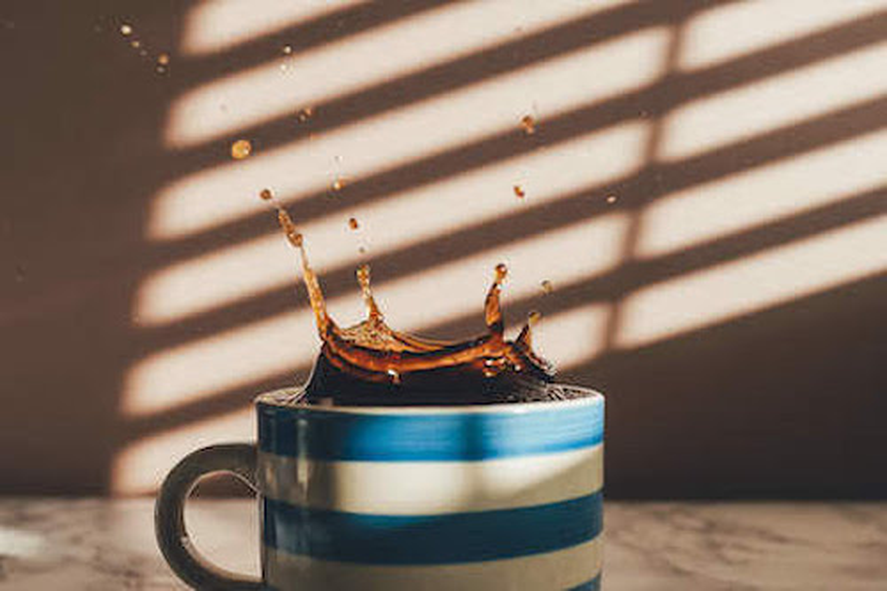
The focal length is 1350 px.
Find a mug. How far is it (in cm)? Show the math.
Position in the image: (410, 496)
Edge pixels: (158, 506), (602, 485)
Size in pixels = √((602 - 158)² + (506 - 485)²) = 444 px
Real size ≈ 11.2 cm
Distance = focal length · real size / size in pixels = 1350 · 11.2 / 444 = 34.1 cm
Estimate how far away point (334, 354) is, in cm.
39.2
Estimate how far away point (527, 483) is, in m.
0.34
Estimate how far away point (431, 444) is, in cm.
33.6
